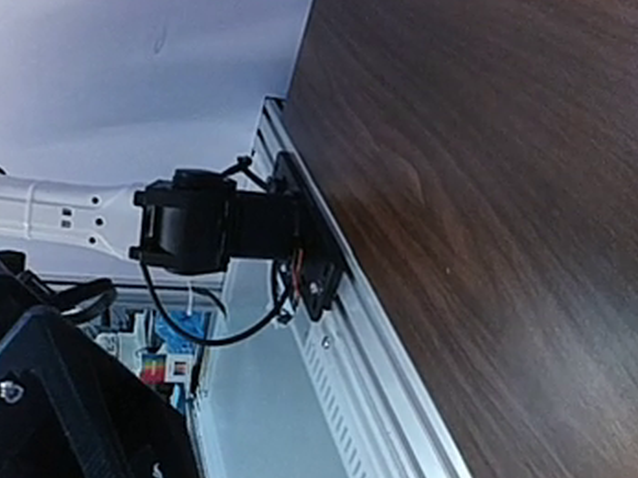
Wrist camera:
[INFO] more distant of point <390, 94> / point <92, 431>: point <390, 94>
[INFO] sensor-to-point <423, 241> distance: 392 millimeters
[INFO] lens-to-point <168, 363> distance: 1037 millimeters
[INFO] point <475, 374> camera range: 332 millimeters
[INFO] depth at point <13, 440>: 161 millimeters
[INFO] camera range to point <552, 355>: 276 millimeters
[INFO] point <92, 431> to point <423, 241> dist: 276 millimeters
